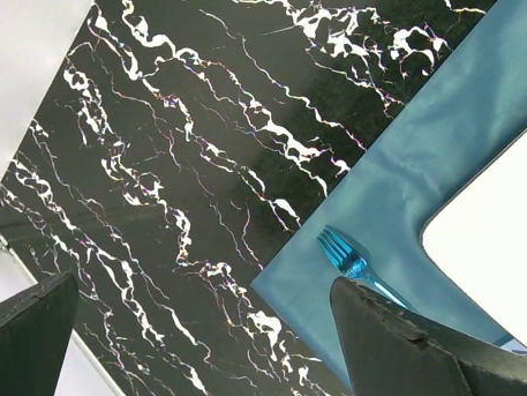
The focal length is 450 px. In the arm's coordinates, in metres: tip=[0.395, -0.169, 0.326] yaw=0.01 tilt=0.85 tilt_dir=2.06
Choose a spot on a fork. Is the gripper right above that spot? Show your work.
Fork: at (344, 256)
Spot straight below the gripper: (361, 209)
Offset right in the picture ≈ -0.012 m
Offset up in the picture ≈ -0.045 m
Picture right, in the arm's axes = (cos(yaw), sin(yaw)) = (cos(0.01), sin(0.01)) = (1.000, 0.010)
Picture up, in the arm's axes = (-sin(yaw), cos(yaw)) = (-0.010, 1.000)
Move = offset right × picture right + offset up × picture up = -0.012 × (1.000, 0.010) + (-0.045) × (-0.010, 1.000) = (-0.012, -0.045) m
Target = tip + move = (0.395, -0.169) + (-0.012, -0.045) = (0.383, -0.214) m
Distance to move = √((-0.012)² + (-0.045)²) = 0.047 m
Lined up (within 0.02 m)? 0.047 ≥ 0.02, so no
